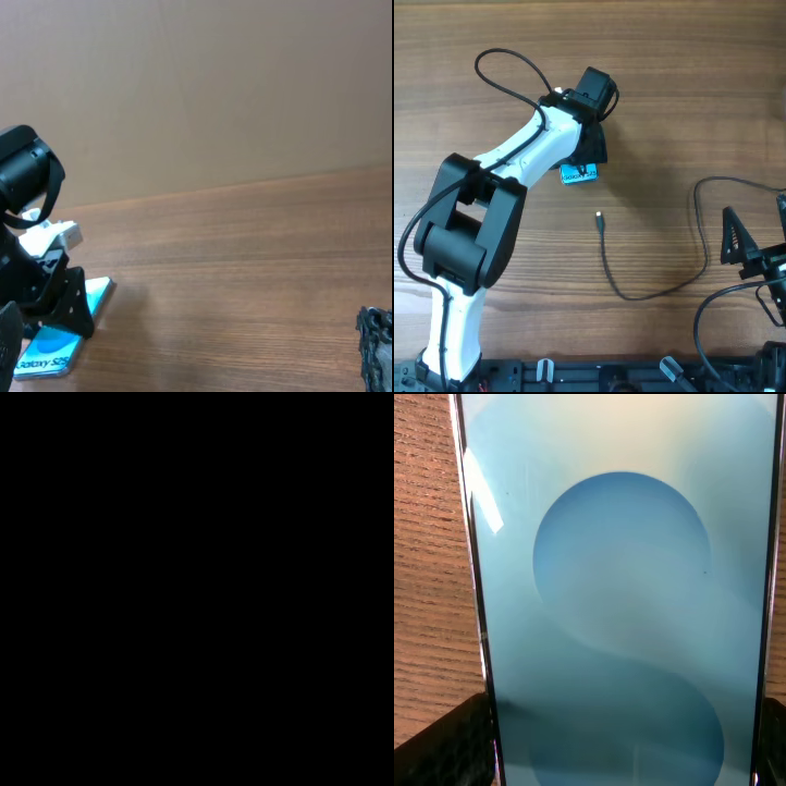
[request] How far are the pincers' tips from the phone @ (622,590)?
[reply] 1.4 inches
